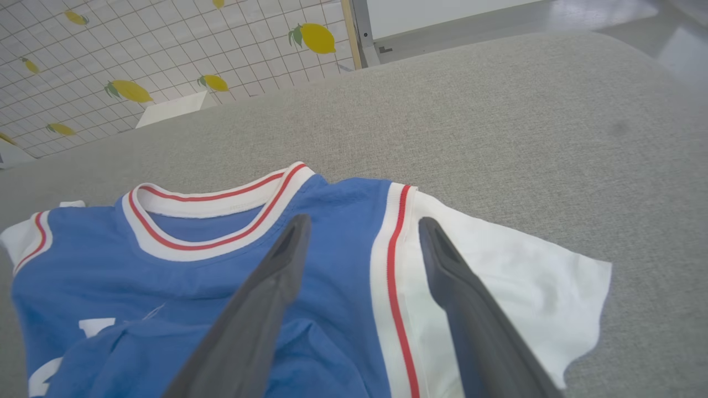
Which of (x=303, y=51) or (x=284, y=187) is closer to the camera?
(x=284, y=187)

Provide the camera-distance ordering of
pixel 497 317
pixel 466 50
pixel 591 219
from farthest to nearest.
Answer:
1. pixel 466 50
2. pixel 591 219
3. pixel 497 317

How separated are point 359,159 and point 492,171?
0.10 metres

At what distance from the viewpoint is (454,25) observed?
91.8cm

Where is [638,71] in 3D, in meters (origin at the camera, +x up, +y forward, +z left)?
(0.123, 0.253, -0.277)

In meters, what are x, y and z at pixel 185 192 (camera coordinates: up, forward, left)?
(0.004, 0.251, 0.158)

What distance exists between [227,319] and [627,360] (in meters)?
0.19

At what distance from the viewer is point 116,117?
34.17 inches

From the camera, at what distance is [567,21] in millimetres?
912

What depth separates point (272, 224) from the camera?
7.97 inches

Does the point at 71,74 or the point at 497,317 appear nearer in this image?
the point at 497,317

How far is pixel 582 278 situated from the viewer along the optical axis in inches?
5.97

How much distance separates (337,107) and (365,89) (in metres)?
0.04

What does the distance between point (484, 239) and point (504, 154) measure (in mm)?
82

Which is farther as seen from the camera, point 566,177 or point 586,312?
point 566,177

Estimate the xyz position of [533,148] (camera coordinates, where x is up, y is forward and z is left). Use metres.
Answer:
(0.037, 0.213, -0.140)

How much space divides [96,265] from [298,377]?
0.18 meters

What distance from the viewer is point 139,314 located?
7.08 inches

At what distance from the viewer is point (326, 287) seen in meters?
0.16

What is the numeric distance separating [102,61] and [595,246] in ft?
3.59

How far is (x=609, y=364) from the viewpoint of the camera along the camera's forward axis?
0.13 metres

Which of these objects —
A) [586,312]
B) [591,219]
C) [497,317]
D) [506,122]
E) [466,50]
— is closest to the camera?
[497,317]

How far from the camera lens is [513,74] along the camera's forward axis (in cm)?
27.2
